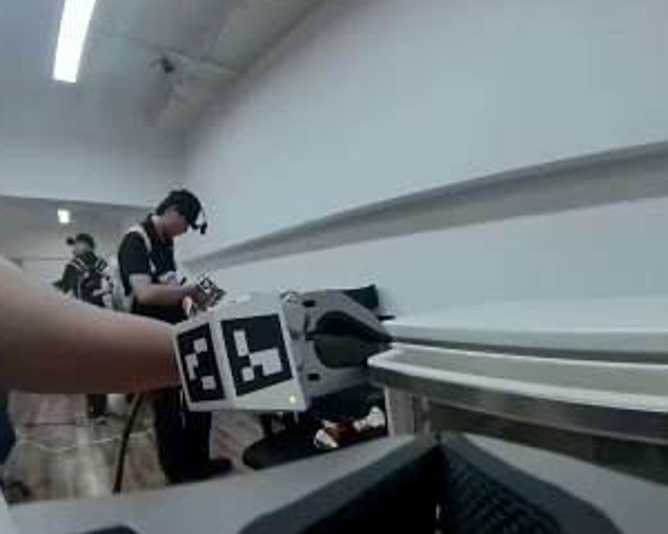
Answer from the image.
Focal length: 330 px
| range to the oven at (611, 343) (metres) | 0.17 |
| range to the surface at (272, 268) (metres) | 2.64 |
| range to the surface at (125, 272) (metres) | 1.68 |
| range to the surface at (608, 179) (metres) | 0.94 |
